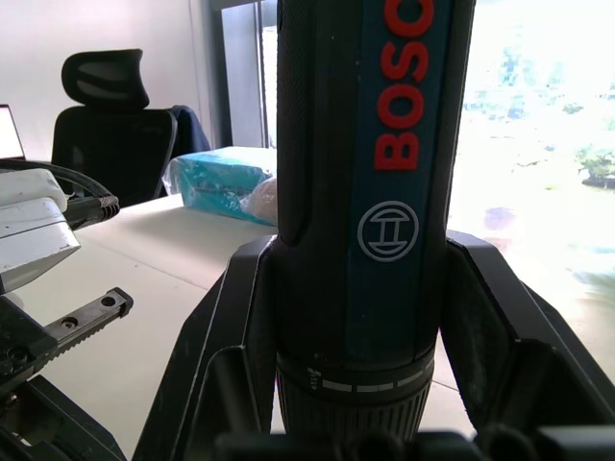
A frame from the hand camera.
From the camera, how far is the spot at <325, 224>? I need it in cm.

Approx. 6.8 centimeters

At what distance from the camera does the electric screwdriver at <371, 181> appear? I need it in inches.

Approx. 2.5 inches

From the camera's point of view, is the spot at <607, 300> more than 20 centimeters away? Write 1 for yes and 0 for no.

1

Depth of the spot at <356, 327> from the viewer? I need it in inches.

Approx. 2.9 inches

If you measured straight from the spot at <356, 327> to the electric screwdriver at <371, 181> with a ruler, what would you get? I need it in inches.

Approx. 1.1 inches

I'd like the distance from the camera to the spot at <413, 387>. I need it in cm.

Approx. 8.1 centimeters

